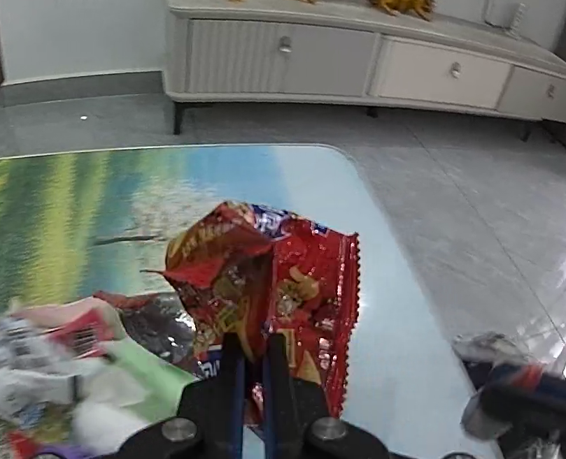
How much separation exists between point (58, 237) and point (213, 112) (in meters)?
1.148

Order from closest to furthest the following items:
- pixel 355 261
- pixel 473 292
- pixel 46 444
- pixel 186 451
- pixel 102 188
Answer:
pixel 186 451, pixel 355 261, pixel 46 444, pixel 102 188, pixel 473 292

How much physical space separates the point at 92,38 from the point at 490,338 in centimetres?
141.2

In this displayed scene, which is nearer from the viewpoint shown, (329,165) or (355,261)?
(355,261)

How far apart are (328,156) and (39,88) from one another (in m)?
1.313

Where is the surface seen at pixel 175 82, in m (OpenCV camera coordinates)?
(-0.304, -0.424, 1.159)

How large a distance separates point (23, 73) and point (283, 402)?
1.594m

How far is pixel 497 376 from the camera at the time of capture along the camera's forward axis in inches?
6.37

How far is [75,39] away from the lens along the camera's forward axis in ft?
4.022

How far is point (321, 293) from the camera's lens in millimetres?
142

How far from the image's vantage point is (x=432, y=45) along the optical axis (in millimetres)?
1265

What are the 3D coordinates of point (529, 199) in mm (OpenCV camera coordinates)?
(888, -108, 1362)

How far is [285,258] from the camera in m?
0.138

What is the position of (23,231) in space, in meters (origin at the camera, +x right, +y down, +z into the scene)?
(-0.214, 0.001, 0.309)

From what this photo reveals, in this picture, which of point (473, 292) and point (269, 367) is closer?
point (269, 367)

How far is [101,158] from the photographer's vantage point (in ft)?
1.283

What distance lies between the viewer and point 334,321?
142 millimetres

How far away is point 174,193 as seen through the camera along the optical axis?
37.1 centimetres

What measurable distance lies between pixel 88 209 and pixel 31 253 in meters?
0.065

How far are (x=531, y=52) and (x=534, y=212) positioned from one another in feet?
2.360

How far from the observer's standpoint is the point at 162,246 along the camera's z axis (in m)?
0.324

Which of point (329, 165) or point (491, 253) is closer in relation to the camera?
point (329, 165)

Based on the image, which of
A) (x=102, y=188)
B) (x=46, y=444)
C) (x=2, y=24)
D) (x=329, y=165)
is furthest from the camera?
(x=2, y=24)
